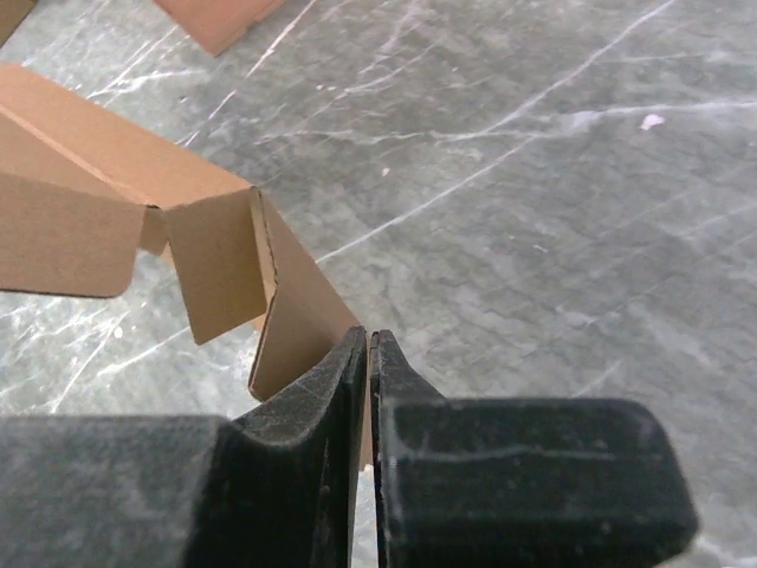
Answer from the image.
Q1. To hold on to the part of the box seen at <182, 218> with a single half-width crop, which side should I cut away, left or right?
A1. right

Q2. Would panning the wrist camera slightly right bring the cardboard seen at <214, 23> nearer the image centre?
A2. no

